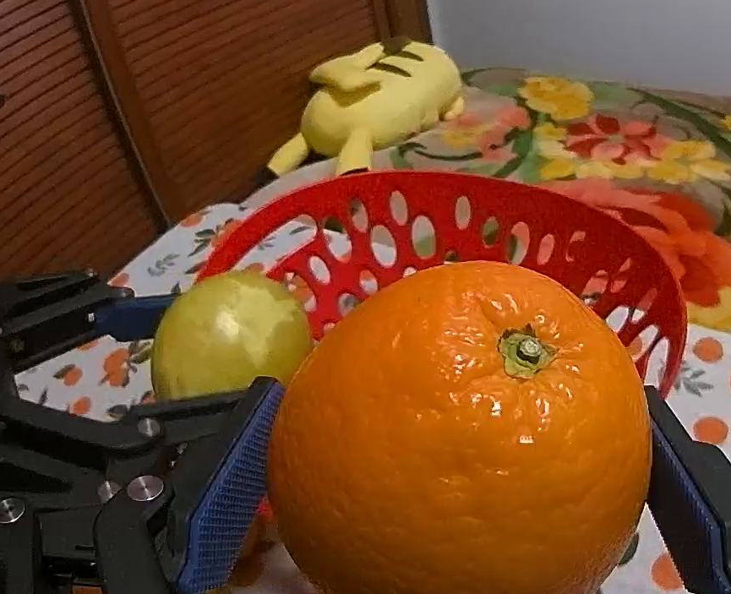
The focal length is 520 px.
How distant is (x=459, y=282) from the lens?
92mm

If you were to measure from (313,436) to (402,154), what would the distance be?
0.96 m

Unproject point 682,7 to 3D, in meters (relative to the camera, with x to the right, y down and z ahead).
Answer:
(1.111, -1.038, 1.401)

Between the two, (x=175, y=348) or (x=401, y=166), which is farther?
(x=401, y=166)

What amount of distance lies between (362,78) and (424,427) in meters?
0.98

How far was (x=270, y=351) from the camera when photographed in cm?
17.5

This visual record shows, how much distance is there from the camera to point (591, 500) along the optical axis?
0.07m

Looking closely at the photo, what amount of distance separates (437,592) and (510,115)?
1.19 m

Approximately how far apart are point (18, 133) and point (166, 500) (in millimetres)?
852

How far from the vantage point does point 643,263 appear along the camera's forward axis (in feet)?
0.74

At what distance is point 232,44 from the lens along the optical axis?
2.935 ft

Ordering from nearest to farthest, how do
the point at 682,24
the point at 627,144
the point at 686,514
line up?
the point at 686,514 → the point at 627,144 → the point at 682,24

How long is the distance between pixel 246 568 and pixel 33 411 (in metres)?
0.17

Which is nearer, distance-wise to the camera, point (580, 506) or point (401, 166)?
point (580, 506)

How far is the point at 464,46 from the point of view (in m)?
2.12

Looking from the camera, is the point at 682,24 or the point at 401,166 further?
the point at 682,24

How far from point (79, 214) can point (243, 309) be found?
80.3cm

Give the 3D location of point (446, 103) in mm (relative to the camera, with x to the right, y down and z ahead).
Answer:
(175, -434, 1104)

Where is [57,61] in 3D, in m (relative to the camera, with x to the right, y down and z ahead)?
(-0.527, -0.361, 0.687)

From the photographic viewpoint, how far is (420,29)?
6.708 feet

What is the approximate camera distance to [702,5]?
1345 mm

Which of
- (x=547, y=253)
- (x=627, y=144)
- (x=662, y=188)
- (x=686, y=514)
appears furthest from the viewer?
(x=627, y=144)

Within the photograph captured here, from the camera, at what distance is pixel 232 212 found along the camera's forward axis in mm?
537
